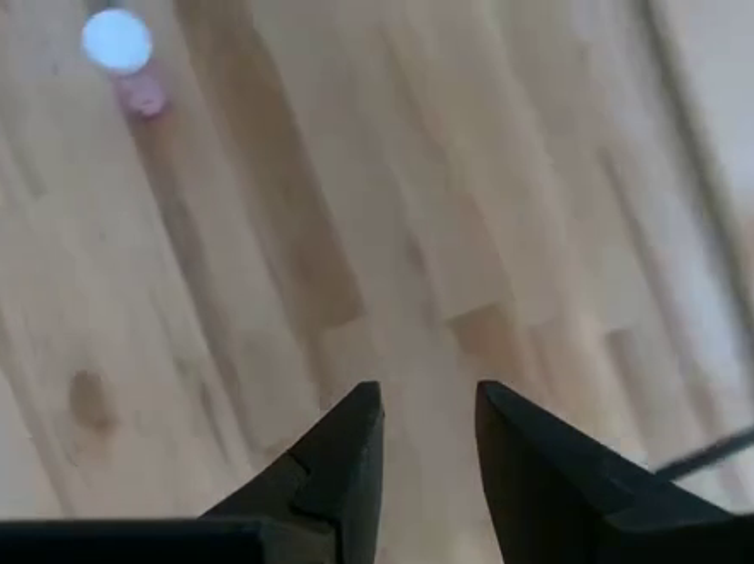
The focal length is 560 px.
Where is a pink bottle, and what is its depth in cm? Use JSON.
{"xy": [118, 45], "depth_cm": 24.0}
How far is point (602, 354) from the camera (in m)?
0.347
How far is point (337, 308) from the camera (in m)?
0.314
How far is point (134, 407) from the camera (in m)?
0.288
